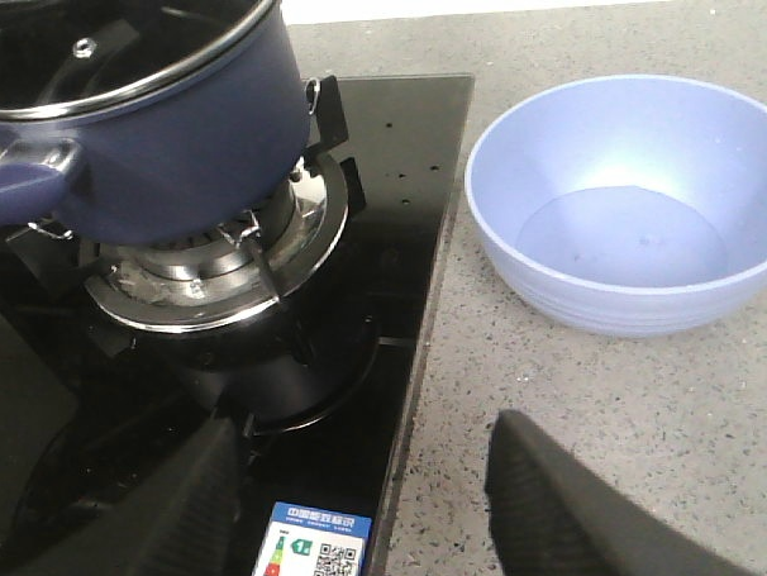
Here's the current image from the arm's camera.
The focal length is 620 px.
Robot, how far forward along the tool axis is the light blue bowl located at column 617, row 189 from your fingertips?
0.249 metres.
Tell me how much farther the gripper must advance to line up with the pot located at column 147, row 120.
0.177 metres.
For alignment with the light blue bowl, how should the TCP move across and up or down in its own frame?
Right 0.144 metres, up 0.001 metres.
The gripper must shift which way to line up with the pot located at column 147, row 120, left or right?
Left.
How far should the fingers shift up or down, in the wrist frame, to be in line with the pot located at column 147, row 120?
Up 0.045 metres.
